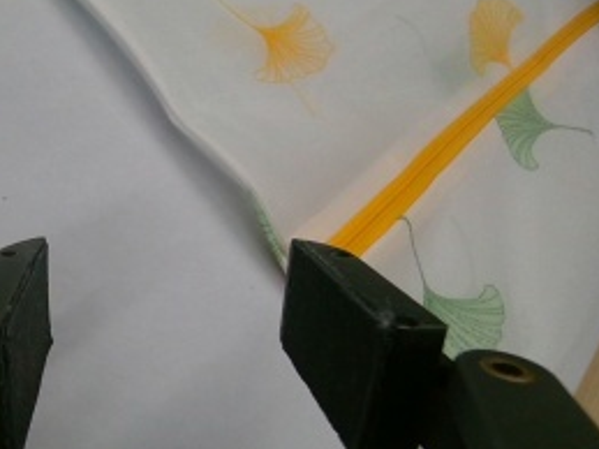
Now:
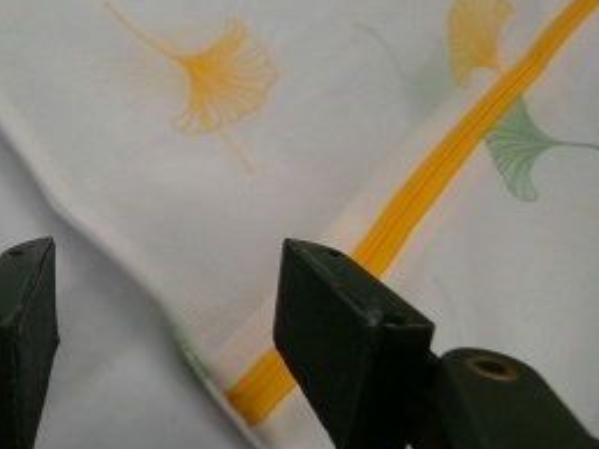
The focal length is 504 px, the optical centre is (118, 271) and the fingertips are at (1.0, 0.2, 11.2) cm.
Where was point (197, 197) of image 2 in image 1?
[275, 129]
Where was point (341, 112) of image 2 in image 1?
[383, 82]
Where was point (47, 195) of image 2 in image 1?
[166, 110]
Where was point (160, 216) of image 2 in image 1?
[248, 138]
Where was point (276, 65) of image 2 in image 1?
[332, 42]
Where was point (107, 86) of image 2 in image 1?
[206, 40]
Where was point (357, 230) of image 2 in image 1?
[394, 168]
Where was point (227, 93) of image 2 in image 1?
[295, 58]
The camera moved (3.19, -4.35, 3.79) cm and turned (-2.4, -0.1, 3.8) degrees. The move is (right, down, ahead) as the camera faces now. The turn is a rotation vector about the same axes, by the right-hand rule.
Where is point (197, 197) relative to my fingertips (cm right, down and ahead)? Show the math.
In image 1: (275, 129)
Lens distortion: small
Without the rotation = (275, 129) rotated by (2.4, 0.1, -3.8) degrees = (267, 96)
Shift in y = 96 - 197 = -101 px
Pixels from centre = 96 - 271 = -175 px
Depth = (focal length * move down - pixels from centre * move ahead) / shift = (504 * (-4.35) - (-175) * 3.79) / (-101) = (-2192.4 - (-663.25)) / (-101) = -1529.15 / (-101) = 15.1 cm
Right of the camera = (x - centre x) * depth / focal length = (197 - 118) * 15.1 / 504 = 2.4 cm
Down from the camera = (y - centre y) * depth / focal length = (197 - 271) * 15.1 / 504 = -2.2 cm
From the fingertips = (right, down, depth) - fingertips = (2.4, -2.2, 15.1) - (1.0, 0.2, 11.2) = (1.4, -2.4, 3.9) cm
Between the fingers? no
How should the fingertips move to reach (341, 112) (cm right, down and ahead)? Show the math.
In image 1: (383, 82)
Lens distortion: small
Without the rotation = (383, 82) rotated by (2.4, 0.1, -3.8) degrees = (375, 40)
Shift in y = 40 - 112 = -72 px
Pixels from centre = 40 - 271 = -231 px
Depth = (focal length * move down - pixels from centre * move ahead) / shift = (504 * (-4.35) - (-231) * 3.79) / (-72) = (-2192.4 - (-875.49)) / (-72) = -1316.91 / (-72) = 18.3 cm
Right of the camera = (x - centre x) * depth / focal length = (341 - 118) * 18.3 / 504 = 8.1 cm
Down from the camera = (y - centre y) * depth / focal length = (112 - 271) * 18.3 / 504 = -5.8 cm
From the fingertips = (right, down, depth) - fingertips = (8.1, -5.8, 18.3) - (1.0, 0.2, 11.2) = (7.1, -6.0, 7.1) cm
Between the fingers? no
